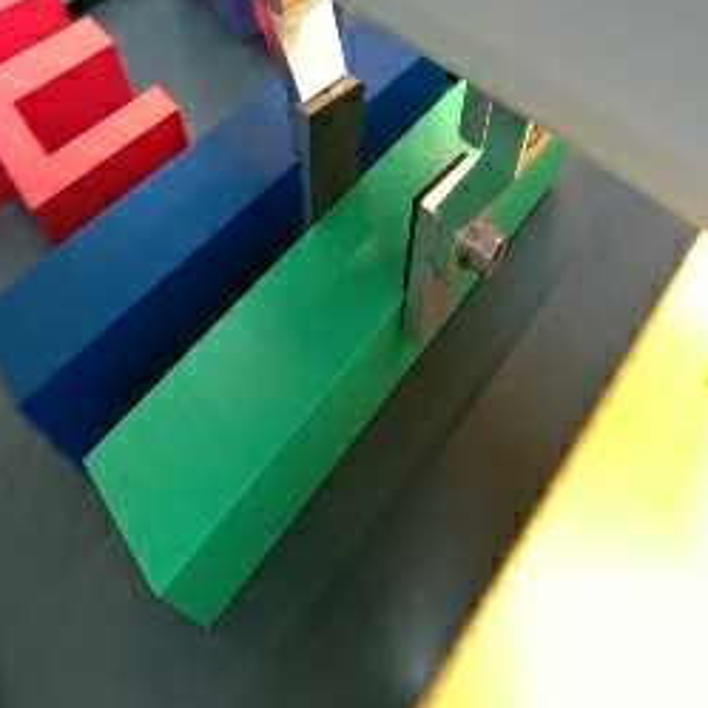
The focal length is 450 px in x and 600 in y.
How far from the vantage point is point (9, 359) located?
130 mm

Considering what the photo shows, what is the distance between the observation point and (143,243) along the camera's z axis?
0.487ft

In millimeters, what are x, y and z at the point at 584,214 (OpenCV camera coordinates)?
(103, -47, 199)

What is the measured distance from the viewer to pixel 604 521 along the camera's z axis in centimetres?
8.7

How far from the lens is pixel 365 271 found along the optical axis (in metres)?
0.135

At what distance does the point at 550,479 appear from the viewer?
0.482 feet

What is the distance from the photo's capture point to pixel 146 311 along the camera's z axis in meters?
0.142

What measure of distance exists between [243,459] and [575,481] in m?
0.075

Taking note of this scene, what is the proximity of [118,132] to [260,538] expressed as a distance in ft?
0.480

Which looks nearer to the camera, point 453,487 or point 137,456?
point 137,456

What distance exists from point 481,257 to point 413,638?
0.083 meters

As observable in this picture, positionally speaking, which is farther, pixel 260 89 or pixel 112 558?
pixel 260 89

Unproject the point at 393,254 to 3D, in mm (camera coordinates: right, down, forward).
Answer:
(12, -23, 137)

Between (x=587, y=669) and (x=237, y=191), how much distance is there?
0.468ft

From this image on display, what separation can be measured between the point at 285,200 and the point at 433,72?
3.50 inches

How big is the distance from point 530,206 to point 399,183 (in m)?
0.073

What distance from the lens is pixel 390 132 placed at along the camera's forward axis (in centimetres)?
19.9

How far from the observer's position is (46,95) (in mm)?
209

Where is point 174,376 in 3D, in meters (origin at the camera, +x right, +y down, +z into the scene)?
(-0.048, 0.005, 0.117)

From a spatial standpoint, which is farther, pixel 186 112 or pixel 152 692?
pixel 186 112

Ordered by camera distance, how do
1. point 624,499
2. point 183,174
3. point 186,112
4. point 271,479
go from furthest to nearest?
point 186,112 > point 183,174 > point 271,479 > point 624,499

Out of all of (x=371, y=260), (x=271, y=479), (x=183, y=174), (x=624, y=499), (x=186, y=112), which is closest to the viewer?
(x=624, y=499)

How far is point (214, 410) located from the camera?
11.4 cm
